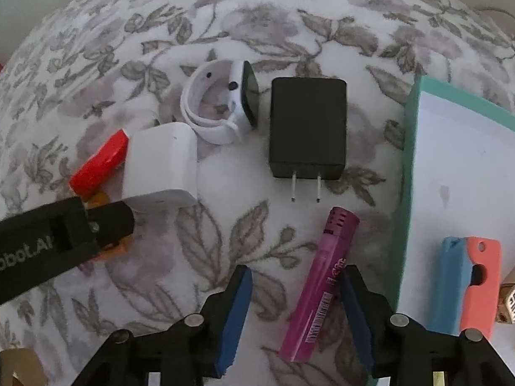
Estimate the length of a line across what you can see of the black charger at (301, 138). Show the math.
Actual size: about 3.8 cm
Edge pixels: (269, 138), (346, 140)
Apparent size = sqrt((346 - 269)^2 + (140 - 138)^2) = 77 px
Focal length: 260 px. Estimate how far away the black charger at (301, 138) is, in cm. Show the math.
Distance = focal length * actual size / apparent size = 260 * 3.8 / 77 = 12.8 cm
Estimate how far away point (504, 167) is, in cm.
14.6
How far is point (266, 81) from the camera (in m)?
0.166
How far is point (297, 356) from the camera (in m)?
0.111
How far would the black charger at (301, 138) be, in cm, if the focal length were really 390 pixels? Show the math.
Distance = focal length * actual size / apparent size = 390 * 3.8 / 77 = 19.2 cm
